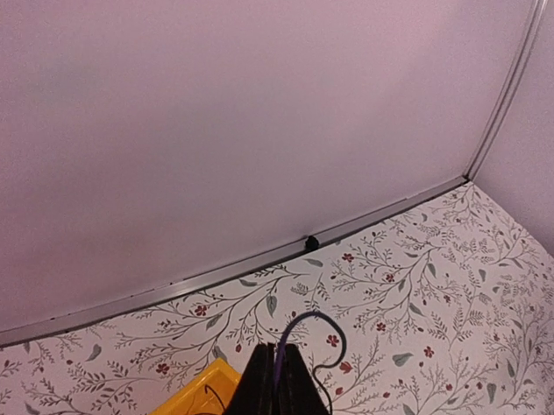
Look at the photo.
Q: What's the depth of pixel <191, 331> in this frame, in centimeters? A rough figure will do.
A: 34 centimeters, roughly.
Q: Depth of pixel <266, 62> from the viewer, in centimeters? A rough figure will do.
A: It's 26 centimeters away.
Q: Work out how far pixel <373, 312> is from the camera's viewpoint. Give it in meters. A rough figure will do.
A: Maybe 0.39 meters.
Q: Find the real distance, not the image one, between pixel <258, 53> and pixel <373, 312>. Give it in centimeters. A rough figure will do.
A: It's about 36 centimeters.
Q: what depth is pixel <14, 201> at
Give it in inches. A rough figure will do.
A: Around 8 inches.
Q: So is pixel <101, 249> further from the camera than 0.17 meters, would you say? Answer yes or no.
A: yes
